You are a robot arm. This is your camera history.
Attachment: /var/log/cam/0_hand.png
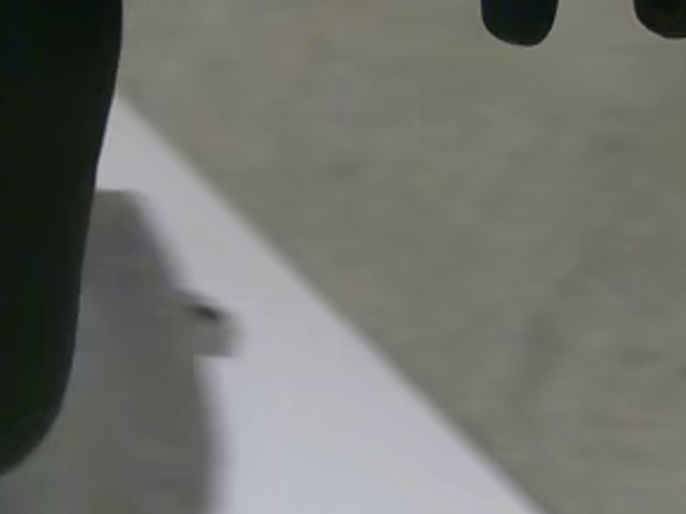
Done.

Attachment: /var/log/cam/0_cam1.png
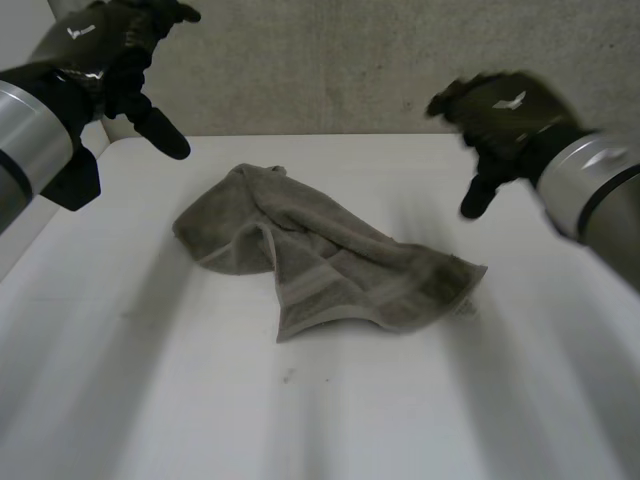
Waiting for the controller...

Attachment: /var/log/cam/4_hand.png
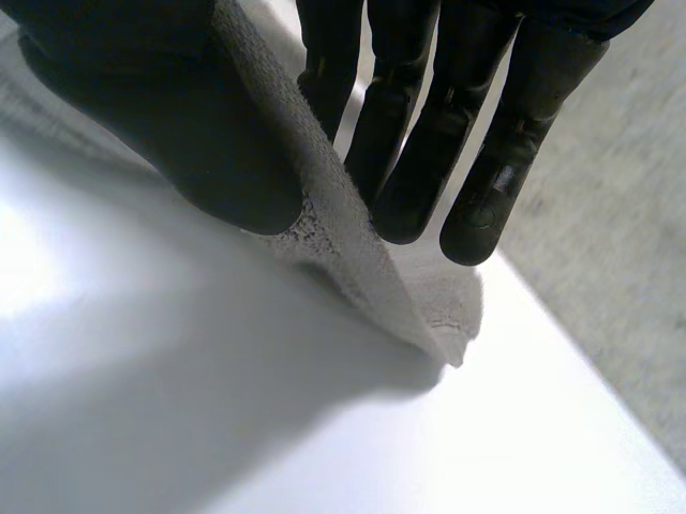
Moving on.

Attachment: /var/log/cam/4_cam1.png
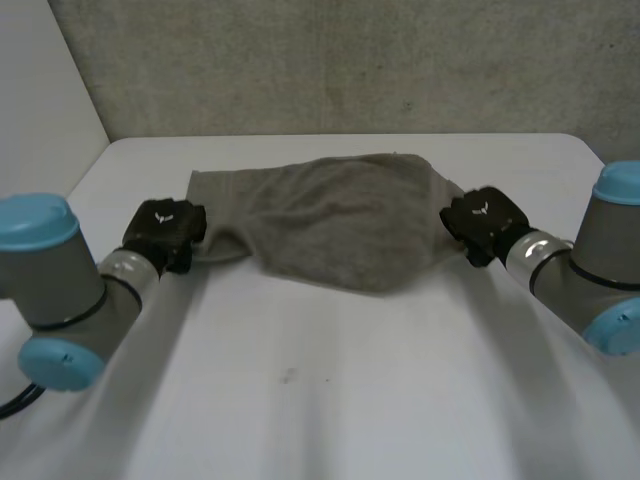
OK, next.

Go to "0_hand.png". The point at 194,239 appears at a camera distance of 784 millimeters.
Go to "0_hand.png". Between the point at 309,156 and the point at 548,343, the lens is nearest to the point at 548,343.
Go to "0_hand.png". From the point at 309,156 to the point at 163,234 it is 156 millimeters.
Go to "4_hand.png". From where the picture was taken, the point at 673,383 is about 467 millimeters away.
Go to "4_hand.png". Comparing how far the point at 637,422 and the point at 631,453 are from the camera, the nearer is the point at 631,453.
